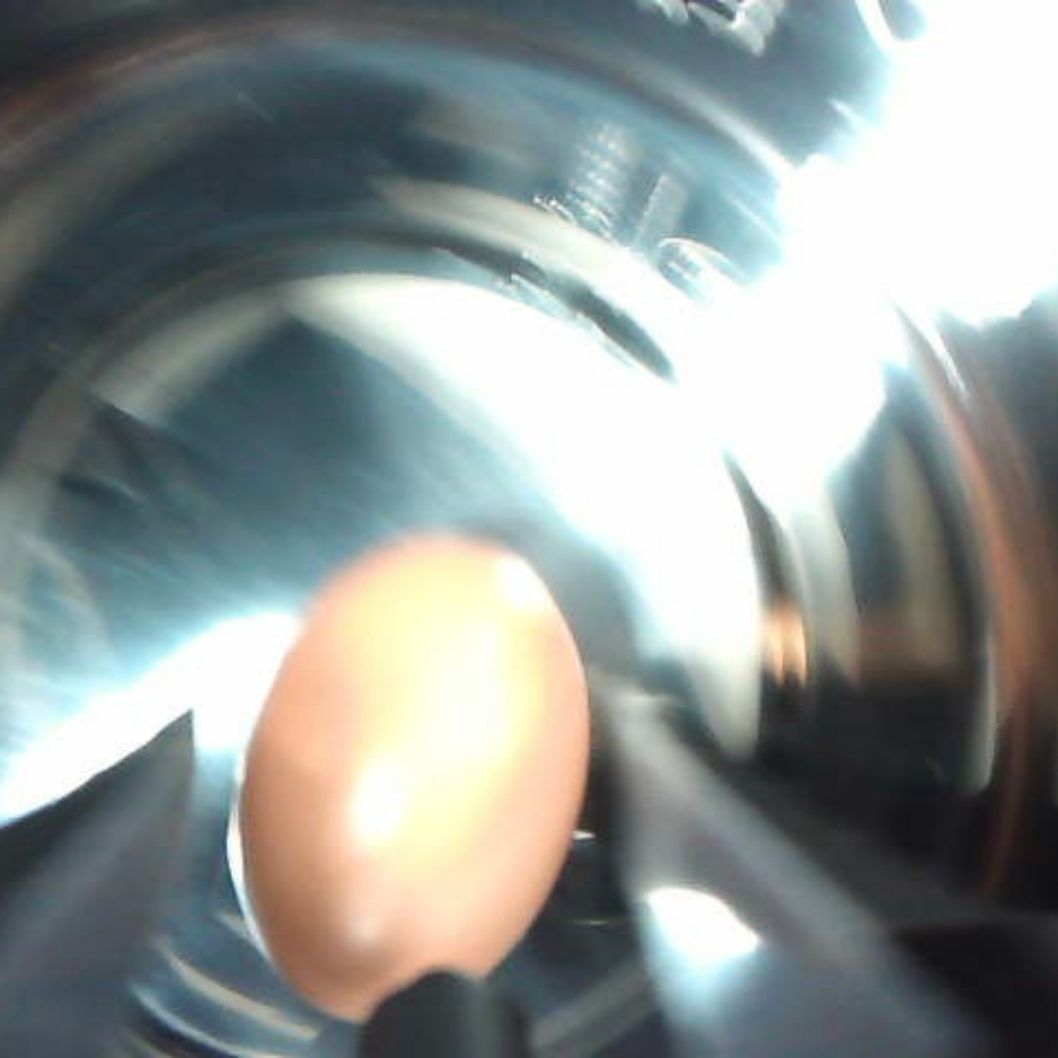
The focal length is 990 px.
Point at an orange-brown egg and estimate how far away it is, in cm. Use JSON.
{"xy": [415, 772], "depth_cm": 12.8}
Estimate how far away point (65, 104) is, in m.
0.14
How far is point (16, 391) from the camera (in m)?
0.18
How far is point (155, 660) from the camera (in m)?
0.20
